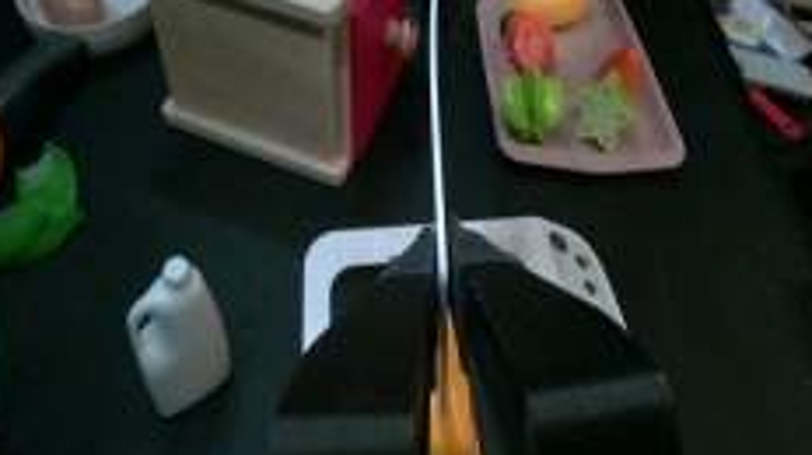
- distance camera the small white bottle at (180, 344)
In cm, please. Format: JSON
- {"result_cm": 27}
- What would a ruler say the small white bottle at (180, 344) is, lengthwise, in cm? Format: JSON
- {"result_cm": 6}
